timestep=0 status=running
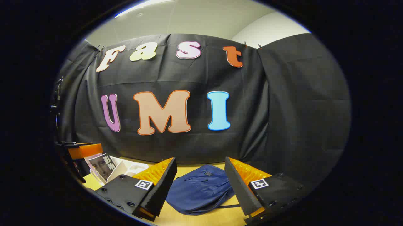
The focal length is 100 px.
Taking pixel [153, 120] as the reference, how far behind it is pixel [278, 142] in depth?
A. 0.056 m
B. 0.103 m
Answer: B. 0.103 m
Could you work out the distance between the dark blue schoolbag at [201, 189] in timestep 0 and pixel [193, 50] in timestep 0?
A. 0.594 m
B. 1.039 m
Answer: B. 1.039 m
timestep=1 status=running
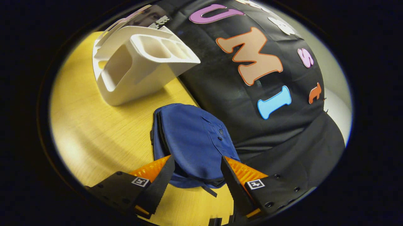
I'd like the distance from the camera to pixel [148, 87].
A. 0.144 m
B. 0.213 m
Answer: B. 0.213 m
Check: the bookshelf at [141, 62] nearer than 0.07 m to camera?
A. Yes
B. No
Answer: B. No
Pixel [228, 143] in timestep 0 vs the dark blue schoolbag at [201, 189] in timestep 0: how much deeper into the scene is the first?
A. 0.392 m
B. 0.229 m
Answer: A. 0.392 m
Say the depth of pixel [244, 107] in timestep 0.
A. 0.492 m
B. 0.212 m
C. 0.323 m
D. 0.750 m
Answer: D. 0.750 m
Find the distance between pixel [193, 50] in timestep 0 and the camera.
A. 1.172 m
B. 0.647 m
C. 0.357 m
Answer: B. 0.647 m
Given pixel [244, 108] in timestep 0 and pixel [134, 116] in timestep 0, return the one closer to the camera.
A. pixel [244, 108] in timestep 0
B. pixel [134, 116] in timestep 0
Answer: B. pixel [134, 116] in timestep 0
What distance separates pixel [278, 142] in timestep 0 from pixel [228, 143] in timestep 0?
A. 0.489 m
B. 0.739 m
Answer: A. 0.489 m
